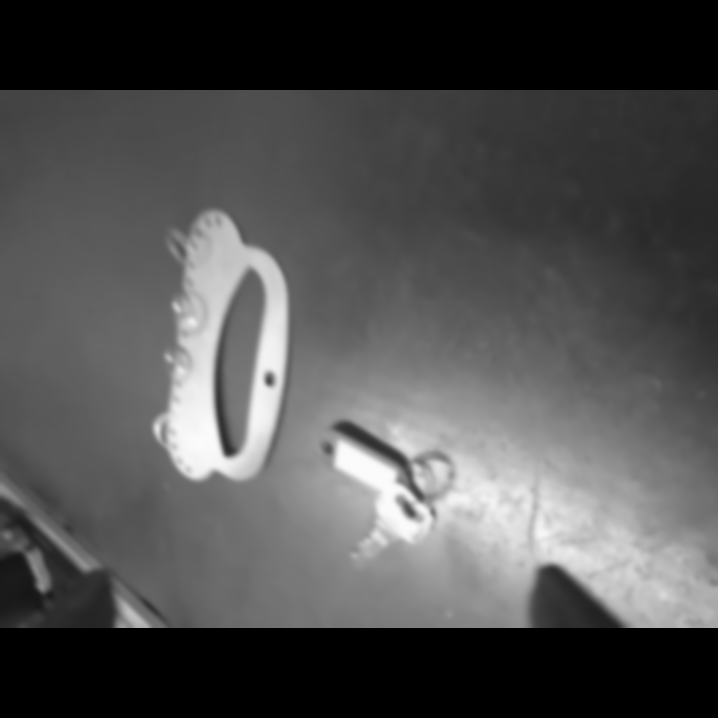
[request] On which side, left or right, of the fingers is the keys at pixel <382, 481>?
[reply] right
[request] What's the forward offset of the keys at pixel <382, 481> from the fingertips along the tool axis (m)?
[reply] 0.098
